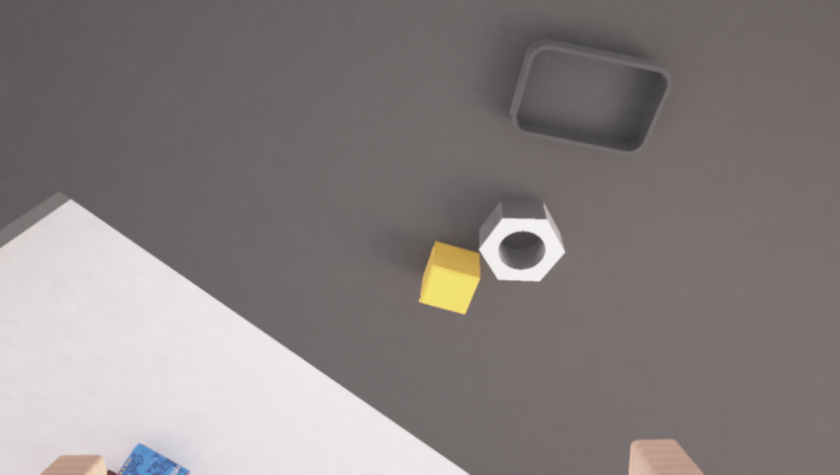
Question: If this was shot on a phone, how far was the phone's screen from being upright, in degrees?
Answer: 58 deg

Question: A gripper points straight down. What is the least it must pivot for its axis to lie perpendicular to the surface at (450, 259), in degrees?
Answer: 90 deg

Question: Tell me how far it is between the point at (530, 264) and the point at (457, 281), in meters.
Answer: 0.041 m

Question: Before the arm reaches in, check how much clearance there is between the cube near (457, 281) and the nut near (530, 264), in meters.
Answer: 0.007 m

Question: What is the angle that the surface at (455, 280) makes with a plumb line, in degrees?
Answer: 89 deg

